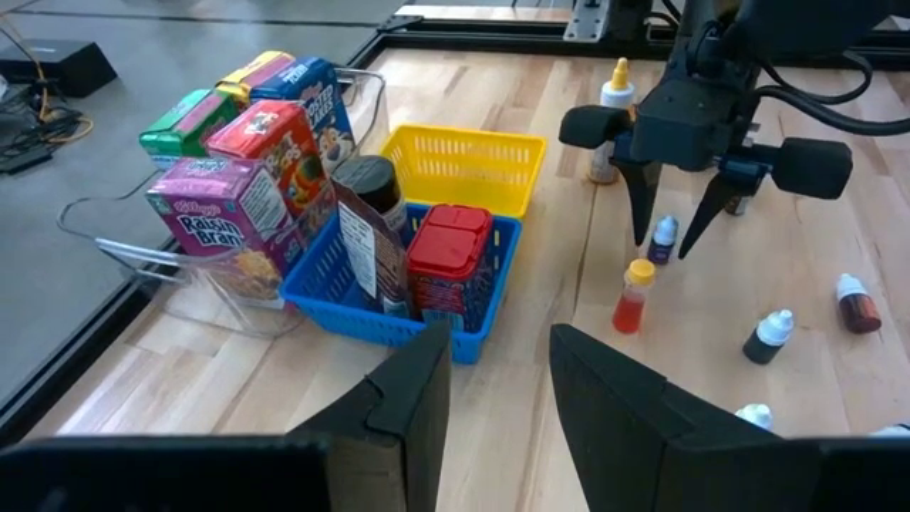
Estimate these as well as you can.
the blue tray at pixel column 336, row 316 distance along gripper axis	0.199 metres
L/R of the blue tray at pixel column 336, row 316 w.r.t. gripper	Left
